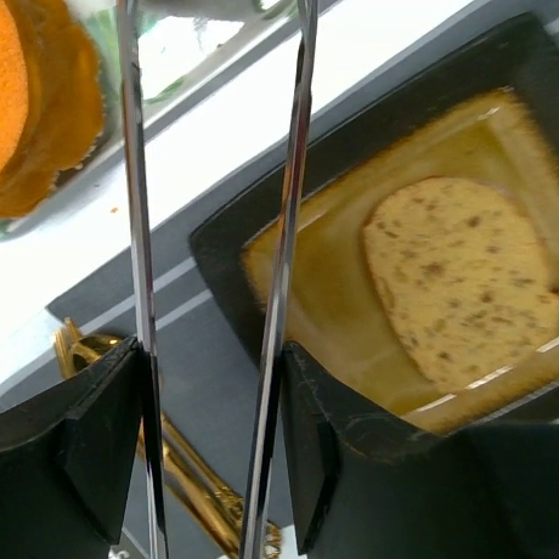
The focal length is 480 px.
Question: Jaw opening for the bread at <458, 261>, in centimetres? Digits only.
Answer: 7.7

